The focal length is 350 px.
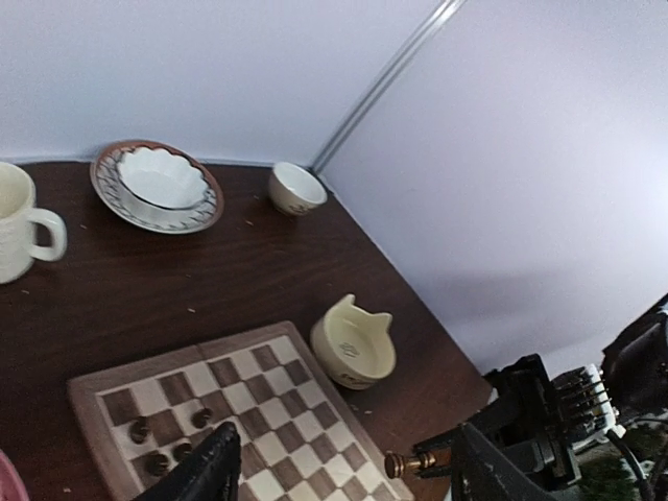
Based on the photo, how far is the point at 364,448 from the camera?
382mm

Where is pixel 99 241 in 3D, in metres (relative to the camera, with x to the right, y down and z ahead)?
(-0.301, -0.024, 0.363)

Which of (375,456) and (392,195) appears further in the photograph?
(392,195)

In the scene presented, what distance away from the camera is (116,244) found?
1.239 feet

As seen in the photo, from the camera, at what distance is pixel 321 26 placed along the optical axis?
1.835 ft

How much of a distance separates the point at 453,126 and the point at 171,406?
0.766 meters

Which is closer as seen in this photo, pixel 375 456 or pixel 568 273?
pixel 375 456

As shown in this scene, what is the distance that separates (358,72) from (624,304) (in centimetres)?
79.5

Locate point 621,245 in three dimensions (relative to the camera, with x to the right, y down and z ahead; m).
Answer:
(0.585, -0.032, 0.582)

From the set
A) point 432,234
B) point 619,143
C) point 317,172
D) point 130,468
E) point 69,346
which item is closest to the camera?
point 130,468

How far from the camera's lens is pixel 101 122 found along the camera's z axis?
42.1 cm

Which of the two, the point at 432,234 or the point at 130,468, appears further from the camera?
the point at 432,234

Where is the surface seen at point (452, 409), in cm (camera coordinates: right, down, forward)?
(19.8, 27.0, 58.0)

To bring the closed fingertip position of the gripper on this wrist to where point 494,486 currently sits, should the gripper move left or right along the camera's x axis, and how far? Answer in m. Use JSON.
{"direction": "right", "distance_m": 0.032}

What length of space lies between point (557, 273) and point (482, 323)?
211mm

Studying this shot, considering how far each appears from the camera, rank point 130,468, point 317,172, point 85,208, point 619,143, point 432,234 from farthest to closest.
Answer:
1. point 317,172
2. point 432,234
3. point 619,143
4. point 85,208
5. point 130,468

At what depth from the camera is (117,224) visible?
0.398 metres

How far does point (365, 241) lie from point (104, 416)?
0.654 m

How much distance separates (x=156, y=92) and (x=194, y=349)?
39.9 cm

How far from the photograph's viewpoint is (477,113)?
71.1 cm

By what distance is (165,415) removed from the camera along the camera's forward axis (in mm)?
268

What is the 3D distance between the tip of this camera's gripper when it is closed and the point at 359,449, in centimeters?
33.1

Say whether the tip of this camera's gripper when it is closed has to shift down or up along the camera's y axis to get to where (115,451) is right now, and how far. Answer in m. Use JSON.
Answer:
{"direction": "down", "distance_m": 0.103}

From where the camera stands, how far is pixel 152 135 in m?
0.513

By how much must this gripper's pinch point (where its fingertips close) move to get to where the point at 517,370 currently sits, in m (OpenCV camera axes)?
(0.119, 0.023, 0.123)

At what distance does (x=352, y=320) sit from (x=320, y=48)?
1.708 ft

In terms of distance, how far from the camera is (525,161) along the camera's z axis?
67.3 centimetres
